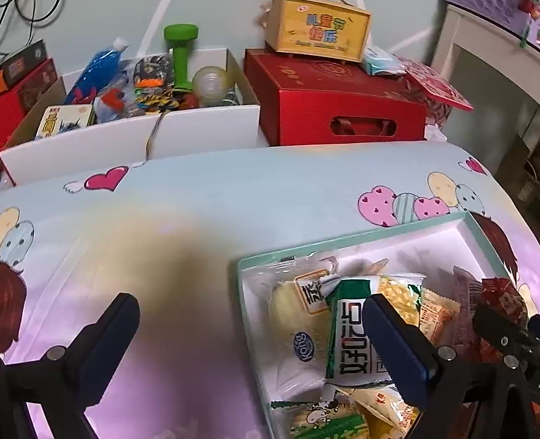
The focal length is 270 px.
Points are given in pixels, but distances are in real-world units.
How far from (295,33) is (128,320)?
1.811 ft

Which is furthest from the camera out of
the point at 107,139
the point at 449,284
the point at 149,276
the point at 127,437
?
the point at 107,139

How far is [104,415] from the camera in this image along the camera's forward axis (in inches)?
5.17

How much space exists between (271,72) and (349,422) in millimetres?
479

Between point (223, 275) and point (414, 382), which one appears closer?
point (414, 382)

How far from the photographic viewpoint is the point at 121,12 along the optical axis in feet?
1.249

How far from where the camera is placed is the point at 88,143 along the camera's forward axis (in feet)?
0.952

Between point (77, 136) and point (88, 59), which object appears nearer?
point (77, 136)

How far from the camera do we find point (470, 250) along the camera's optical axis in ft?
0.887

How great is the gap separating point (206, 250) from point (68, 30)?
23.44 inches

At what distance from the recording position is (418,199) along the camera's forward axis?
0.316 meters

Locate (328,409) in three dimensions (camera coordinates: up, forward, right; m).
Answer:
(-0.121, 0.139, 0.040)

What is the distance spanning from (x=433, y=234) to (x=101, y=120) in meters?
0.555

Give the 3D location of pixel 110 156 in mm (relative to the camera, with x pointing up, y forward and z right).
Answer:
(87, 315, -216)

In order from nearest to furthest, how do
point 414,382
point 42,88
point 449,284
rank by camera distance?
point 414,382 < point 449,284 < point 42,88

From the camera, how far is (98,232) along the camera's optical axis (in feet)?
0.752

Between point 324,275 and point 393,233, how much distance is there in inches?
4.43

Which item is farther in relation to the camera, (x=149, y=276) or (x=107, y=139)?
(x=107, y=139)

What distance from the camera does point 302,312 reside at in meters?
0.164

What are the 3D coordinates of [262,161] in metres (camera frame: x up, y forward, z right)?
(0.071, 0.328, -0.008)

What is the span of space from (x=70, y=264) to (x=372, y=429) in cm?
28.2

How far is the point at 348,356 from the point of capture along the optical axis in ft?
0.402

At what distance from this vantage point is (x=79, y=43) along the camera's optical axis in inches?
15.43
